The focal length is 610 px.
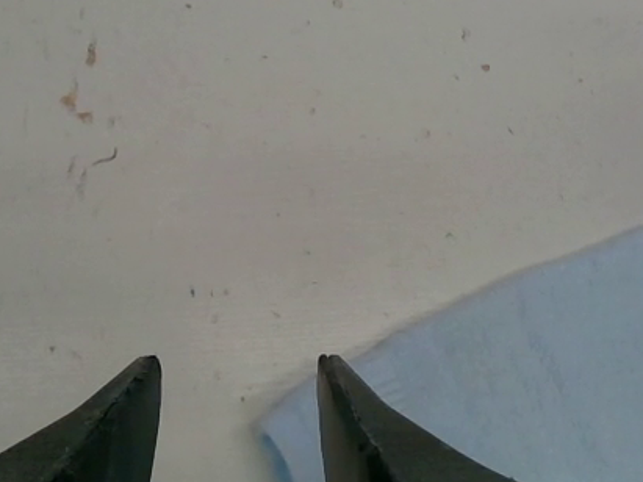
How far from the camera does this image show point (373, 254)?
1.186 ft

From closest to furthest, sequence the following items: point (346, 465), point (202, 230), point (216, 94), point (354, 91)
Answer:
point (346, 465)
point (202, 230)
point (216, 94)
point (354, 91)

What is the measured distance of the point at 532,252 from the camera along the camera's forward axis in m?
0.389

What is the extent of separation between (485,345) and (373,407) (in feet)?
0.886

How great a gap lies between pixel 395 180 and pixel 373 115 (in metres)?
0.045

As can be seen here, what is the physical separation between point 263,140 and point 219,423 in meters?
0.165

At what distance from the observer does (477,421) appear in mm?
346

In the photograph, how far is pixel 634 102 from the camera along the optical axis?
1.468ft

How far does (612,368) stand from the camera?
0.380 meters

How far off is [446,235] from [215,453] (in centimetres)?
18.6

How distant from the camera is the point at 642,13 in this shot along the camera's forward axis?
47.5cm

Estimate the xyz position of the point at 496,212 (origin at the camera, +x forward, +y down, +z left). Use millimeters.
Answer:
(391, -18, -109)

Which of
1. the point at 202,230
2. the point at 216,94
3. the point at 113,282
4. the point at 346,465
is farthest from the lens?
the point at 216,94

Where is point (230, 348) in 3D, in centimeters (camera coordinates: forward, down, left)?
(32.4, 5.8, 4.9)

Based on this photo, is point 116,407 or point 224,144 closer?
point 116,407

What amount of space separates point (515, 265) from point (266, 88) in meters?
0.187

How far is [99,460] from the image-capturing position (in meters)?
0.087

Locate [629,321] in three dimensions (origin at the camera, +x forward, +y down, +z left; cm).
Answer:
(39.3, 5.1, -19.2)

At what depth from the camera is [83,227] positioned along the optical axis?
1.057 feet

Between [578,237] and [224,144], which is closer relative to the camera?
[224,144]

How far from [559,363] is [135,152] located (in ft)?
0.913

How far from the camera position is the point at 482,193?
393 millimetres
